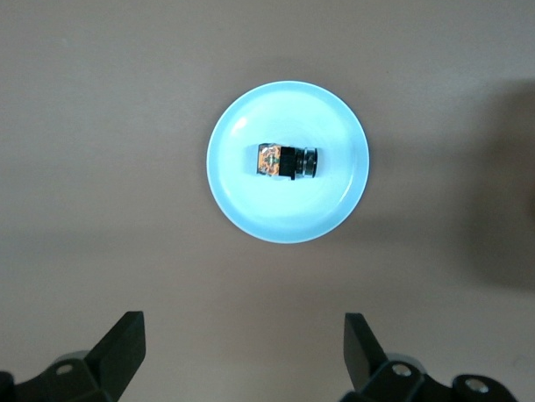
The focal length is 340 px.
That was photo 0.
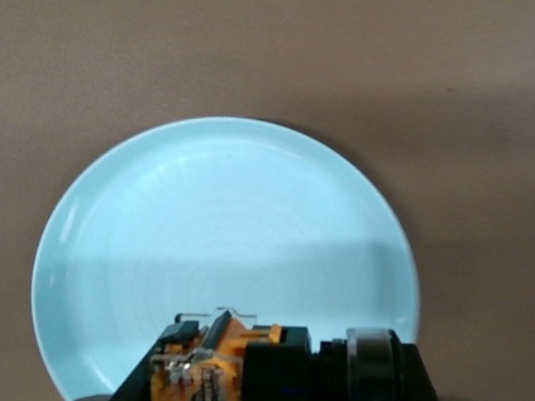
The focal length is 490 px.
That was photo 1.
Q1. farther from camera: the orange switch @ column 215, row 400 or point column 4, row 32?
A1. point column 4, row 32

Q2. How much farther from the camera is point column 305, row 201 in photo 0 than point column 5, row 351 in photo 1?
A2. 5.6 in

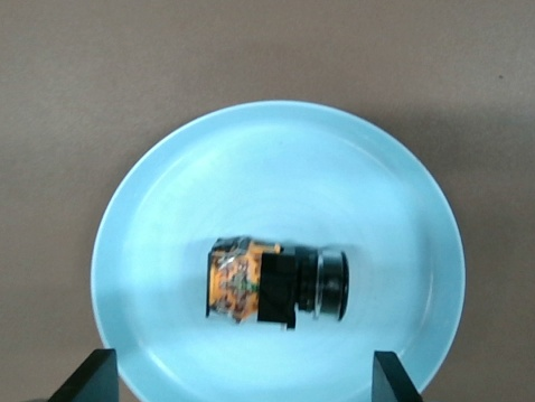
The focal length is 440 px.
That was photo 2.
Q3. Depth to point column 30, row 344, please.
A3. 9.4 in

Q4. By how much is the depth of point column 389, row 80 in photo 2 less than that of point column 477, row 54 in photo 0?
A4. 6.4 in

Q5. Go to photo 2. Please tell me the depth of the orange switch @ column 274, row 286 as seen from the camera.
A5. 7.9 in

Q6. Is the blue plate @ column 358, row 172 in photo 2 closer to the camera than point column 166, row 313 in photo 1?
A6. yes

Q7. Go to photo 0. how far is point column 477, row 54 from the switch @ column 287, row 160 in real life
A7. 9.7 in

